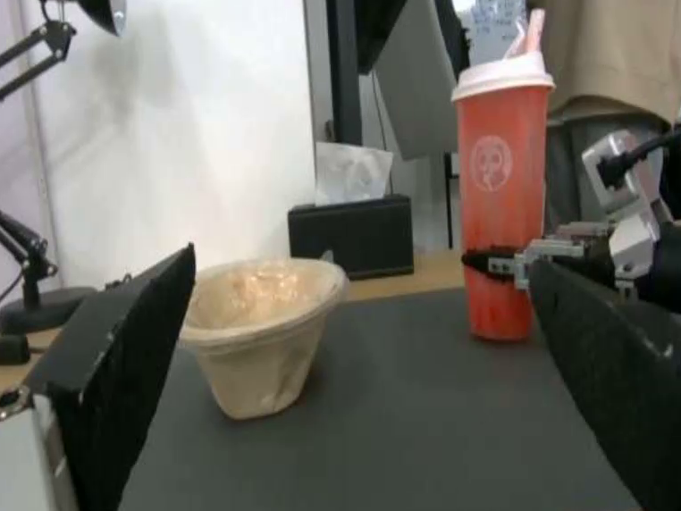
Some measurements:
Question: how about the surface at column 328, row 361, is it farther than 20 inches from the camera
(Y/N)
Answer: N

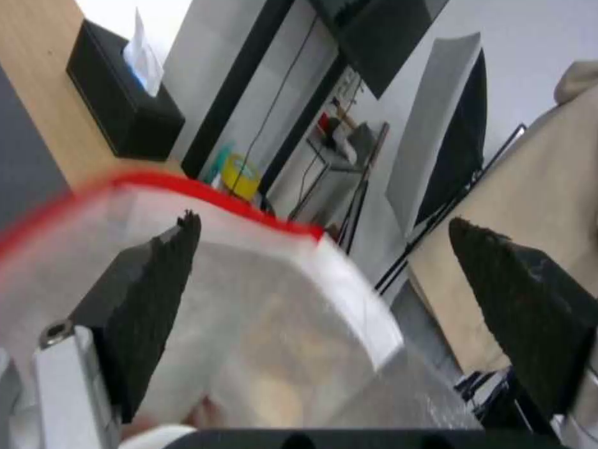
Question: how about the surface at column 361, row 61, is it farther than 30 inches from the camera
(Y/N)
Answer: Y

